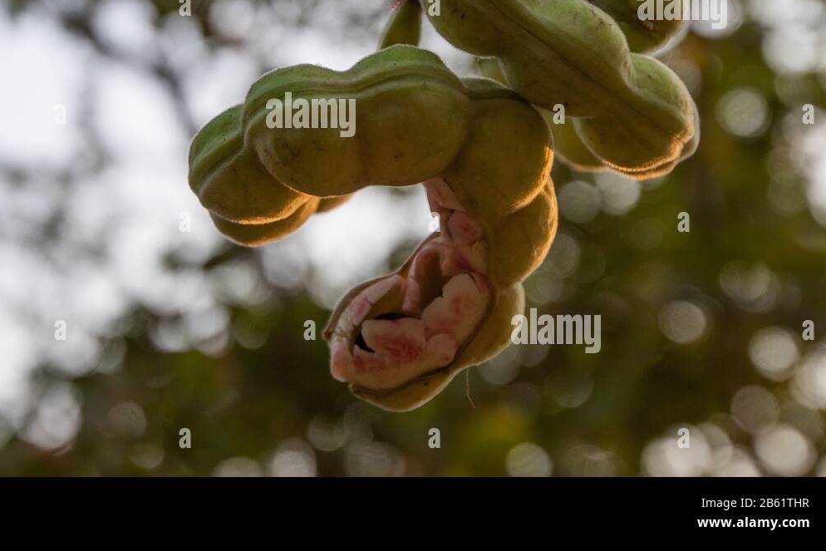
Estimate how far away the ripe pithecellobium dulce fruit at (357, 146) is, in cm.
26.1
